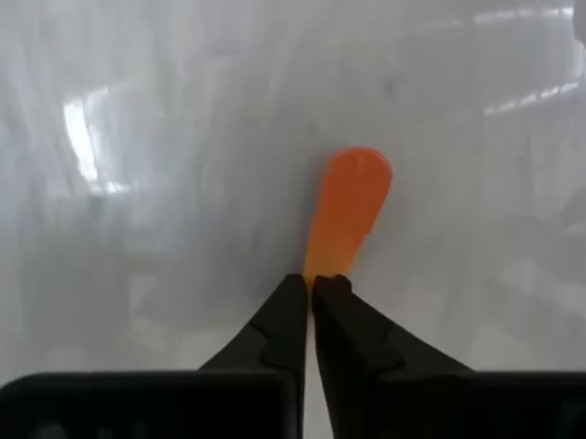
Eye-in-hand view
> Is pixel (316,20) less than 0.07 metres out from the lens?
No.
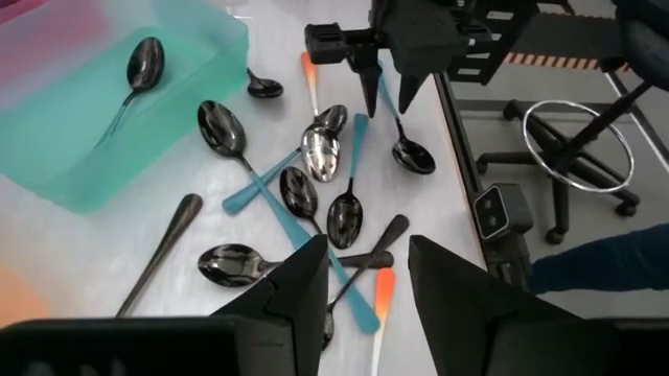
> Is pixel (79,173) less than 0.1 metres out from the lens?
No.
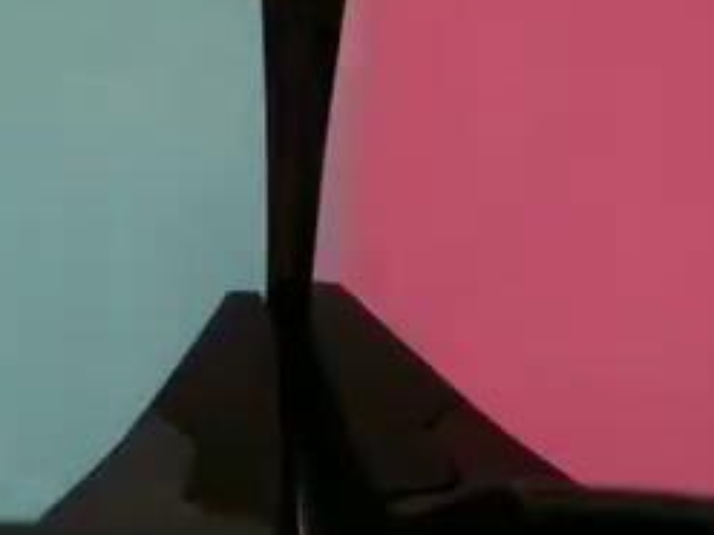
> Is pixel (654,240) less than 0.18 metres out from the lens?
No.
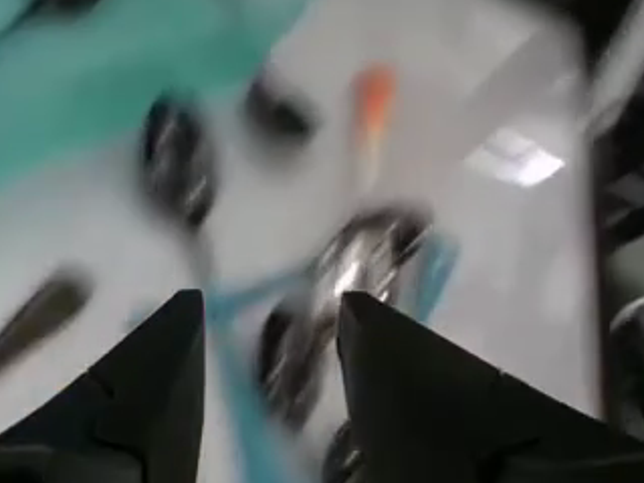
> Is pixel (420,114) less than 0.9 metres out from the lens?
Yes.
